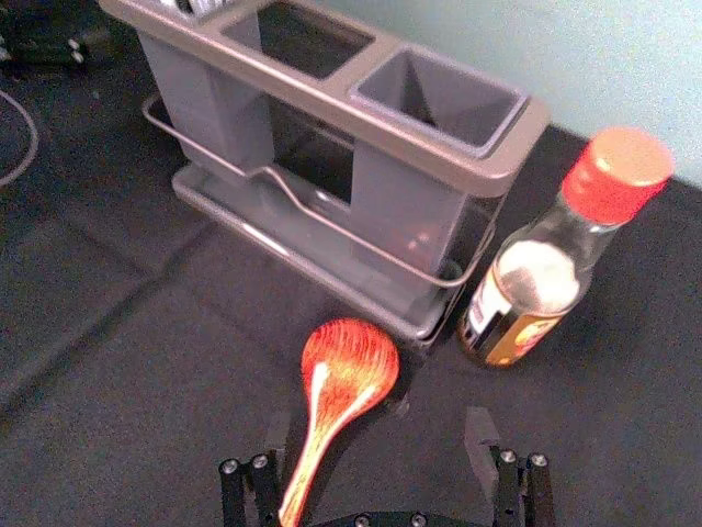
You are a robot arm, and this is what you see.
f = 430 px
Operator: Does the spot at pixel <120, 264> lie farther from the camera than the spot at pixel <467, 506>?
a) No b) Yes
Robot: b)
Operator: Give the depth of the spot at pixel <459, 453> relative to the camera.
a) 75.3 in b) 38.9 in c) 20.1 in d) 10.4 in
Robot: d)
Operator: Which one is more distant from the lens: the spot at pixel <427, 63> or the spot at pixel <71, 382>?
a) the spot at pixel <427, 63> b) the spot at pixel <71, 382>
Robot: b)
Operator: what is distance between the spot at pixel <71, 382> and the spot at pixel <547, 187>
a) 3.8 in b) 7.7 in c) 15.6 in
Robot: c)
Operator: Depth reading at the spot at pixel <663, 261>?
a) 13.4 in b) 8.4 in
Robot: a)
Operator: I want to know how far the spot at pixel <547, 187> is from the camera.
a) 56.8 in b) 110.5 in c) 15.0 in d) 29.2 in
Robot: c)
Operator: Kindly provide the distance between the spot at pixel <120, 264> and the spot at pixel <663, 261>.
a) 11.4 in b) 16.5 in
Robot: b)
